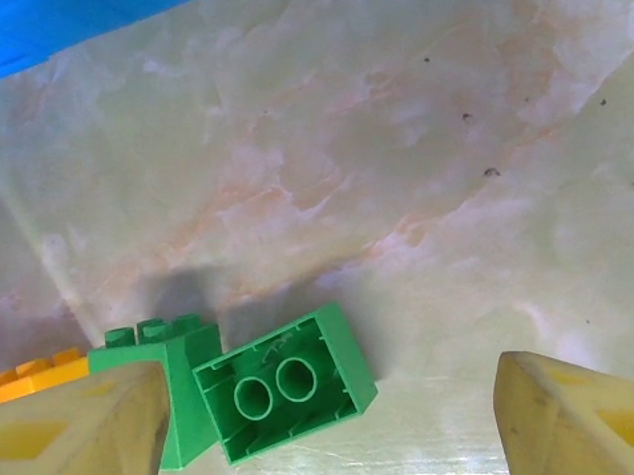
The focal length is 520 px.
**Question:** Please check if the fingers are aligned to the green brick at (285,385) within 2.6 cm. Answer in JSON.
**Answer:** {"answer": false}

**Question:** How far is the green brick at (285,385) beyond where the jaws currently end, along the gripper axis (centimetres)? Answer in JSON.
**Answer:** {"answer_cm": 4.6}

